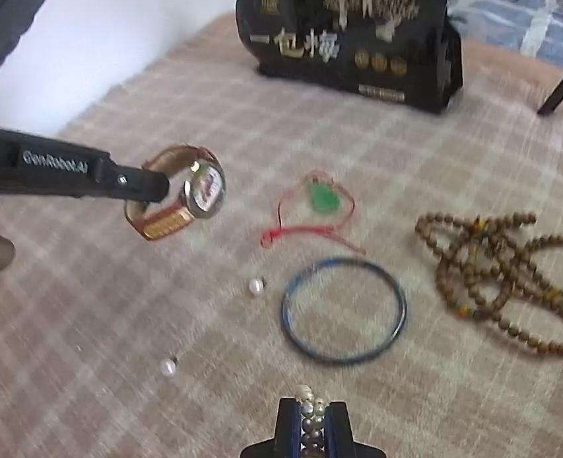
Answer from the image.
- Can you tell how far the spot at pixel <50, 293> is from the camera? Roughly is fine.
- approximately 11 in
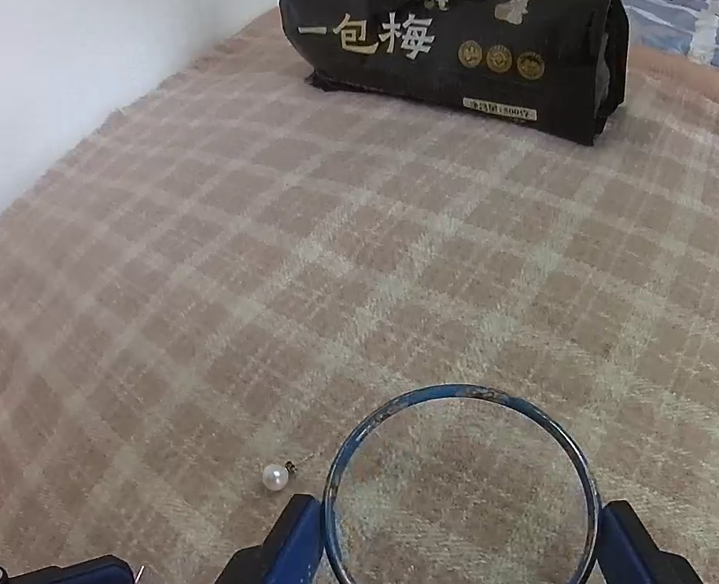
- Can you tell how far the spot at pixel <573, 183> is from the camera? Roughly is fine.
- approximately 9 in
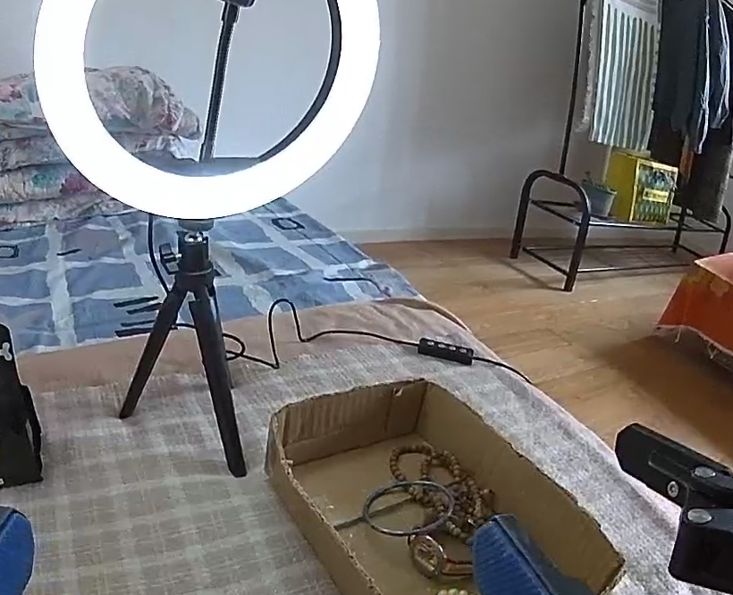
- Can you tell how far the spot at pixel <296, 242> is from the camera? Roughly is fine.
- approximately 42 in
